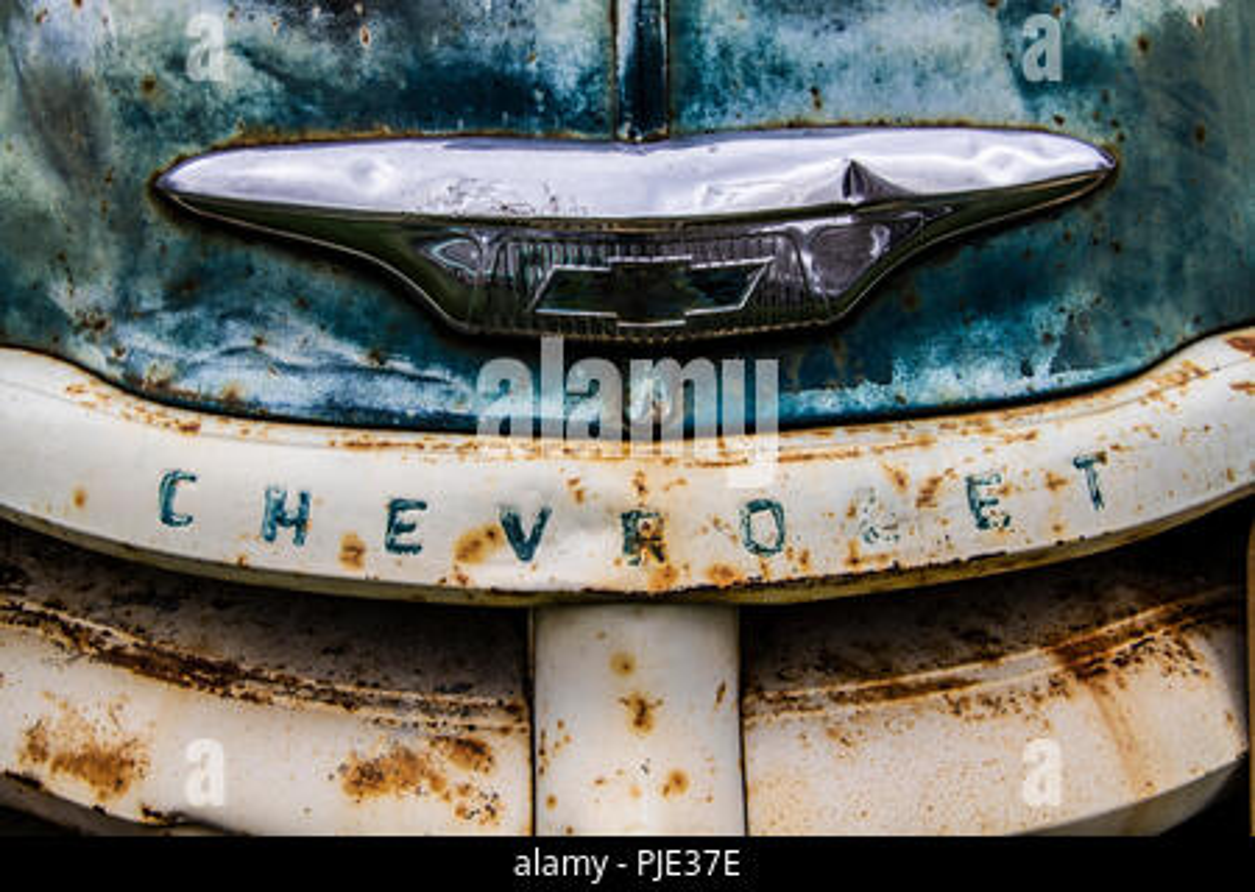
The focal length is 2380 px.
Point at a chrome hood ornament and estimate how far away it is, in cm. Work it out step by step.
Location: (645, 221)
Edges: (160, 188), (1114, 163)
Span in pixels = sqrt((1114 - 160)^2 + (188 - 163)^2) = 954 px
Physical span ≈ 44.0 cm
Depth = focal length * physical span / span in pixels = 2380 * 44.0 / 954 = 109.8 cm
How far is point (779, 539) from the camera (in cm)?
109.7
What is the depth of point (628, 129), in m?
1.115
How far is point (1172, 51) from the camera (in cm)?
117.5
